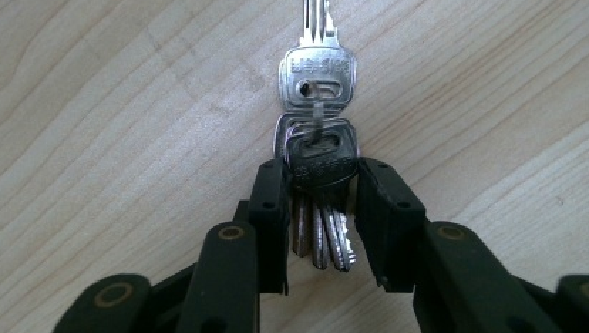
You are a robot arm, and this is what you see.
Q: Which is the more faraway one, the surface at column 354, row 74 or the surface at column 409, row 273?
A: The surface at column 354, row 74
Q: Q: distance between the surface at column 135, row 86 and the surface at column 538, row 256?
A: 0.159 meters
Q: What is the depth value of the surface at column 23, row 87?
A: 0.107 meters
